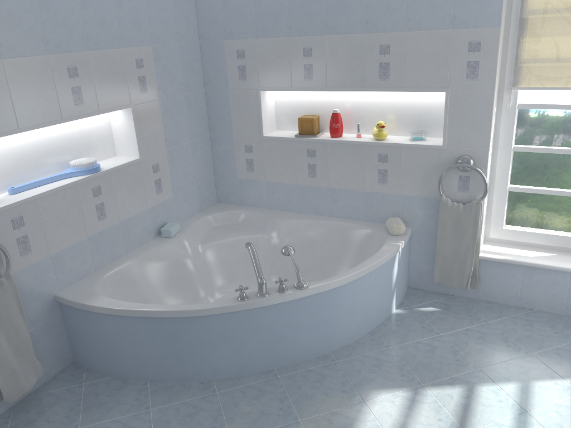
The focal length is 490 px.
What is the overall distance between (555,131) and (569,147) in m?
0.12

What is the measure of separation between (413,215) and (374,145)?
0.52 metres

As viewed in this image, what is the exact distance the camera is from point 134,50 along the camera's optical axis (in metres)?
2.98

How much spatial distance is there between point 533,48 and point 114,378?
2.93m

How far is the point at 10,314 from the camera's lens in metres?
2.38

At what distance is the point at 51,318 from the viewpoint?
105 inches

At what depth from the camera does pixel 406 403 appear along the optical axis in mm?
2387

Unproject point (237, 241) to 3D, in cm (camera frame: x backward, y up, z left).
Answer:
(-348, -19, 34)

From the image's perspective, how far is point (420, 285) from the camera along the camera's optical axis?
3374 mm

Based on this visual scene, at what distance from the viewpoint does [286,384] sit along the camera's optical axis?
2.56 m

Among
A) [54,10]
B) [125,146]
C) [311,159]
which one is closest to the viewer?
[54,10]

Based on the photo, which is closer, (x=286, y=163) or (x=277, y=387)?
(x=277, y=387)

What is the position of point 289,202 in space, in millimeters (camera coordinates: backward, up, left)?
(-3636, 84, -27)

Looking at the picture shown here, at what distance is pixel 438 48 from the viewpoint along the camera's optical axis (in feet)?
9.23

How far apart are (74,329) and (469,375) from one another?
2.12 metres

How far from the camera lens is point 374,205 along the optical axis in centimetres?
333

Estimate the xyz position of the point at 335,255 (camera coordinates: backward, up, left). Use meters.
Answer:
(-3.42, -0.29, -0.35)

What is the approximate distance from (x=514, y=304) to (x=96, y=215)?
103 inches

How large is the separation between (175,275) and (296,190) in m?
1.04

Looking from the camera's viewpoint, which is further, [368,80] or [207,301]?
[207,301]

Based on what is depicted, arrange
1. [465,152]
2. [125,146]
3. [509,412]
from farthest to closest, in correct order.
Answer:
[125,146]
[465,152]
[509,412]

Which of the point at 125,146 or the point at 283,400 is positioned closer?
the point at 283,400

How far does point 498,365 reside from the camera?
261cm
